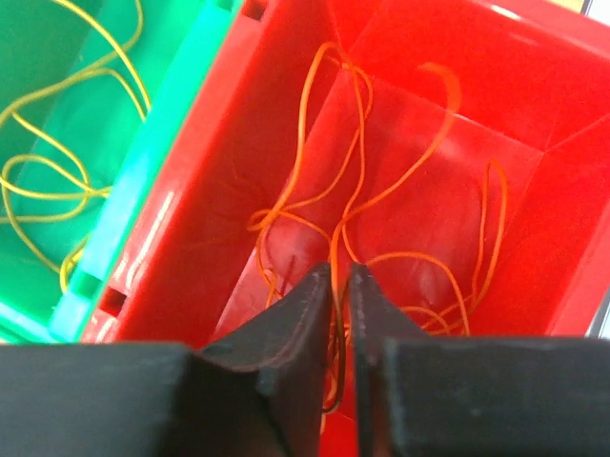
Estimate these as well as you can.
Where should a robot be, right or left of the green plastic bin at x=13, y=302, to push it away from the side edge of the picture it's nearest?

Left

A card covers exactly one half of the image, left or right. Which half must it be if the part of the green plastic bin at x=13, y=302 is hidden?

Left

